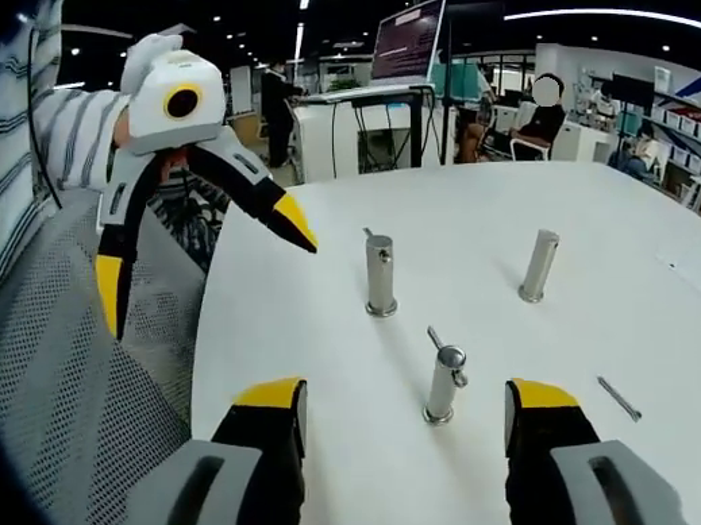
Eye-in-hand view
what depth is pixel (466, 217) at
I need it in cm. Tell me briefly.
Depth: 36.1 cm.
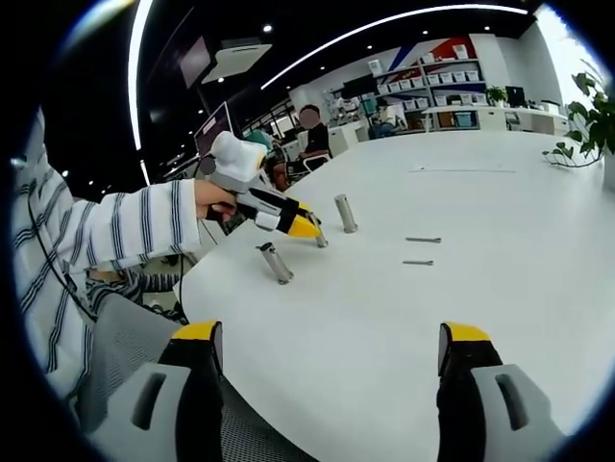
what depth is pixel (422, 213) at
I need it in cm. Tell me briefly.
Depth: 31.4 cm.
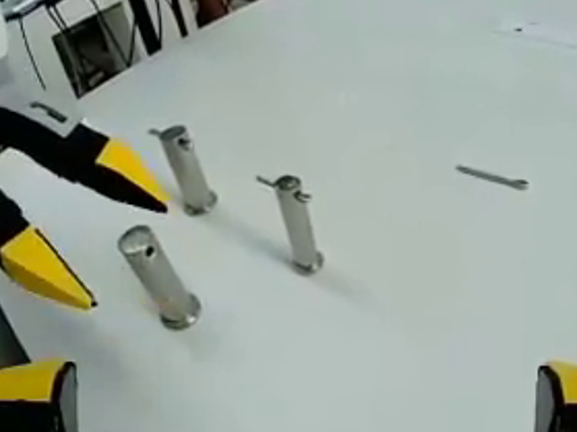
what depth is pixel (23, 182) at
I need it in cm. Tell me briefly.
Depth: 41.0 cm.
